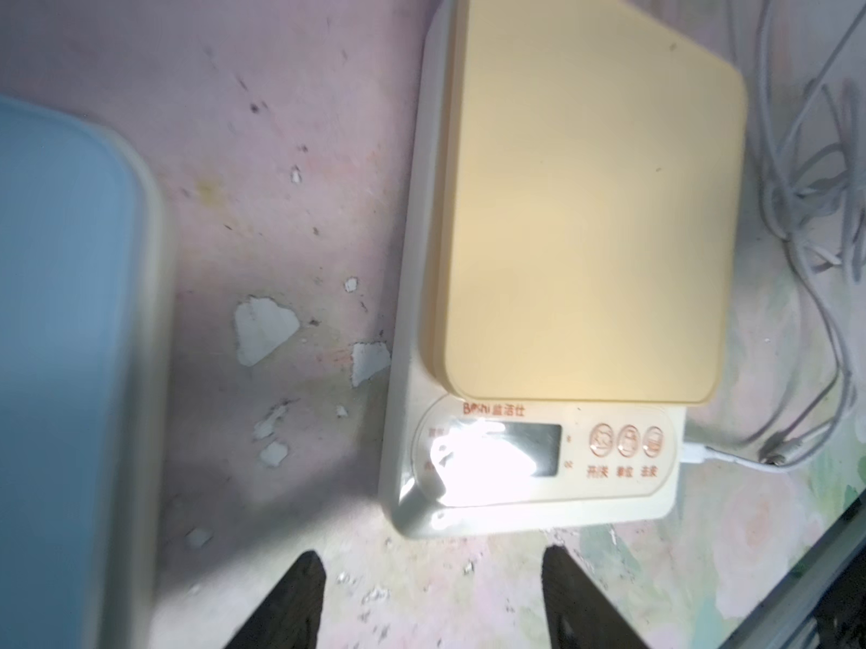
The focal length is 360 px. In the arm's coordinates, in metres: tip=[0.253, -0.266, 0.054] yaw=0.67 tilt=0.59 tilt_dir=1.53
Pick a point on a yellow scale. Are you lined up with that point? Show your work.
Yellow scale: at (579, 160)
Going straight down, the gripper lands at: (411, 524)
Gap right in the picture ≈ 0.051 m
Gap up in the picture ≈ 0.103 m
Picture right, in the arm's axes = (cos(yaw), sin(yaw)) = (cos(0.67), sin(0.67)) = (0.784, 0.621)
Picture up, in the arm's axes = (-sin(yaw), cos(yaw)) = (-0.621, 0.784)
Move = gap right × picture right + gap up × picture up = 0.051 × (0.784, 0.621) + 0.103 × (-0.621, 0.784) = (-0.024, 0.112) m
New position = tip + move = (0.253, -0.266) + (-0.024, 0.112) = (0.229, -0.154) m
Distance to move = √((-0.024)² + 0.112²) = 0.115 m
Lined up (within 0.02 m)? 0.115 ≥ 0.02, so no
